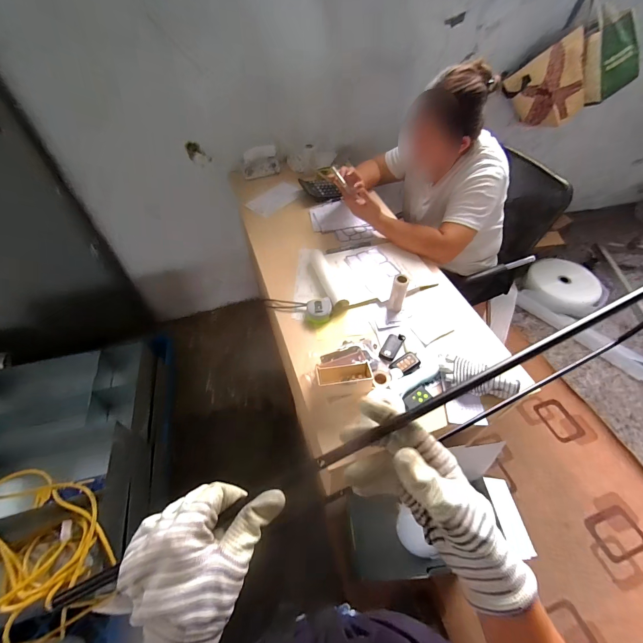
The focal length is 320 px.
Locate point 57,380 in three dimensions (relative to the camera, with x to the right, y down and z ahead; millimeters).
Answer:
(-919, 207, 1124)

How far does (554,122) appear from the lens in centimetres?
142.2

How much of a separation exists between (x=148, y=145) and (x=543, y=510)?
1999mm

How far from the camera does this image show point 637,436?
1.350 m

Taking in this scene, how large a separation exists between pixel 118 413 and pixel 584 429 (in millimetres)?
1844

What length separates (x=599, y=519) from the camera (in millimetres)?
1154

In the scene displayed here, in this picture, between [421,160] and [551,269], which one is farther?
[551,269]

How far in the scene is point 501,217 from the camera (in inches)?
44.75

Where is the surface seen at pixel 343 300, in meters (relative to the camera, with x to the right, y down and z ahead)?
(0.055, -0.054, 0.822)

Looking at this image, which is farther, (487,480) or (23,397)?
(23,397)

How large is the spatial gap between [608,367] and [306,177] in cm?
171.5

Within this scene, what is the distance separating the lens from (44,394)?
1.100m

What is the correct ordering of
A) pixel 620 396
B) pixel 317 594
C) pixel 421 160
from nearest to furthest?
1. pixel 421 160
2. pixel 317 594
3. pixel 620 396

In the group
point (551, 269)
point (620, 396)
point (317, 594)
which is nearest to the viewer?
point (317, 594)

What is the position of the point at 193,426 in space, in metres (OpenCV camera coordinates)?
(-0.550, 0.453, 1.386)

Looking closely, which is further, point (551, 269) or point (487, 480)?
point (551, 269)

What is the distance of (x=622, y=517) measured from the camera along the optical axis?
3.786 feet

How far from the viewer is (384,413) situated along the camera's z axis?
11.02 inches

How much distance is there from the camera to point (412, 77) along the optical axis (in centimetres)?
123.9

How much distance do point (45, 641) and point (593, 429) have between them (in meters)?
1.902

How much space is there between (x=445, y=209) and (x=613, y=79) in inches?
43.37

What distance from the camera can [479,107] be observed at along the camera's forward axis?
0.855 m

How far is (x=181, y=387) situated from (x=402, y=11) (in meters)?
1.624
